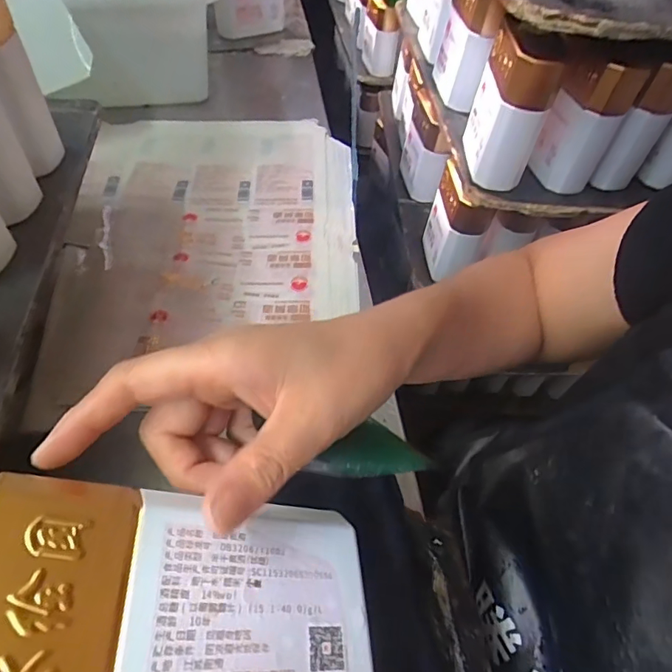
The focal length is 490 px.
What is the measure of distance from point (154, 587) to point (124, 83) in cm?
70.7

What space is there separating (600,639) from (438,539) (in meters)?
0.08

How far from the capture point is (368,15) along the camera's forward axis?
1.13 m

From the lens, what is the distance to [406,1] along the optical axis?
0.88m

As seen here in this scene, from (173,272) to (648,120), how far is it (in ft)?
1.64

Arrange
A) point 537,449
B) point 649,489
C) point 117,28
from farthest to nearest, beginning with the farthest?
point 117,28 → point 537,449 → point 649,489

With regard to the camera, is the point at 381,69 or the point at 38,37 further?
the point at 381,69

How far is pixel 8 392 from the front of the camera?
27.3cm

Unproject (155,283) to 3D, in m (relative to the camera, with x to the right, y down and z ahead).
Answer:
(-0.178, -0.052, 0.487)

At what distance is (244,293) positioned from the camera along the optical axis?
1.590 ft

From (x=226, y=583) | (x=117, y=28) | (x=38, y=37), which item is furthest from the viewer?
(x=117, y=28)

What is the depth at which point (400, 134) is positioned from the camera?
3.203 ft

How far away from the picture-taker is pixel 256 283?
1.608 feet

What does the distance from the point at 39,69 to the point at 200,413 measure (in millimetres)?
591

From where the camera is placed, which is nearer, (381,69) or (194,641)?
(194,641)

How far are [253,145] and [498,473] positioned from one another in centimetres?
53.2

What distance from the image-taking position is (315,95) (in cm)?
72.9

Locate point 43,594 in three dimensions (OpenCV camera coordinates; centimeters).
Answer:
(-8.3, 7.4, 14.2)

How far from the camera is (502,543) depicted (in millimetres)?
289

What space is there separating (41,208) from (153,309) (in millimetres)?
133

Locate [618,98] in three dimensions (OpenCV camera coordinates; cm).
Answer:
(26.5, -22.3, 45.3)

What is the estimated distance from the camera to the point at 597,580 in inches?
8.29

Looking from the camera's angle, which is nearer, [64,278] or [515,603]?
[515,603]
